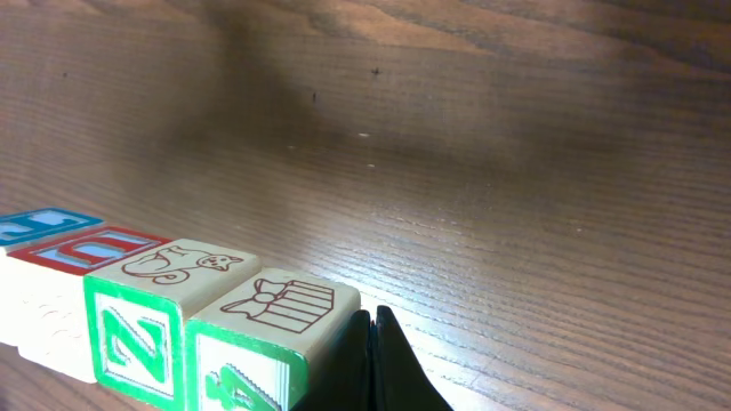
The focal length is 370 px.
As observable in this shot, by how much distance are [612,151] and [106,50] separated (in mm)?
318

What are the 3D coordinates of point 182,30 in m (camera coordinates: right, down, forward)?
(-0.117, -0.113, 0.239)

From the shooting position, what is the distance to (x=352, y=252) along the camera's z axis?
0.666 ft

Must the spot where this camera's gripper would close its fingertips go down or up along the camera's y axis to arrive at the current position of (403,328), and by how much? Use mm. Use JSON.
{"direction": "down", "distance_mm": 30}

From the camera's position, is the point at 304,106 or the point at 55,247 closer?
the point at 55,247

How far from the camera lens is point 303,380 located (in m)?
0.074

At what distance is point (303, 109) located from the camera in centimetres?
21.4

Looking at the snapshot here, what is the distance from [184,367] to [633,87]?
0.207m

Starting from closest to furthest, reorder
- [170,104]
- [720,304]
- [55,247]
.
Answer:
[55,247], [720,304], [170,104]

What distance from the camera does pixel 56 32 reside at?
27.0cm

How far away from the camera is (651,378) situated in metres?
0.163

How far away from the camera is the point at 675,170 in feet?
0.537

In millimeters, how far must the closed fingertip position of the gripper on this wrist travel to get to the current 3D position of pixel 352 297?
11

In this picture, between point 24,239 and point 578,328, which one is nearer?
point 24,239

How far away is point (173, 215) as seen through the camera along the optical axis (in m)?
0.236

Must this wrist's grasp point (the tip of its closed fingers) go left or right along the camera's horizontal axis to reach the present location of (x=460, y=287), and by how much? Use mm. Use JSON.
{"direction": "right", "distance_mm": 50}

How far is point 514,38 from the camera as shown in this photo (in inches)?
7.25

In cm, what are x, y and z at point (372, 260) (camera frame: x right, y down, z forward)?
(0.6, 3.1, 20.0)

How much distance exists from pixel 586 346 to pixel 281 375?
0.157 m

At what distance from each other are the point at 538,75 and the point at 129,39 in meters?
0.261

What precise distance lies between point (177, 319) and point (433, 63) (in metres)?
0.170

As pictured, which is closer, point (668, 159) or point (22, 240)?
point (22, 240)

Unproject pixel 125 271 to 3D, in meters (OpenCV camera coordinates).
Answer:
(-0.059, 0.017, 0.092)

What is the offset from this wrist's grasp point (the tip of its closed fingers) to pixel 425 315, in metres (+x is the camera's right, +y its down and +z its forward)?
(0.033, 0.023, 0.096)

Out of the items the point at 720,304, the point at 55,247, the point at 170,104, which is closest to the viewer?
the point at 55,247

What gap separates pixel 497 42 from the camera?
0.186 m

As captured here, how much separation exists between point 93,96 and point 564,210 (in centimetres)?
30.8
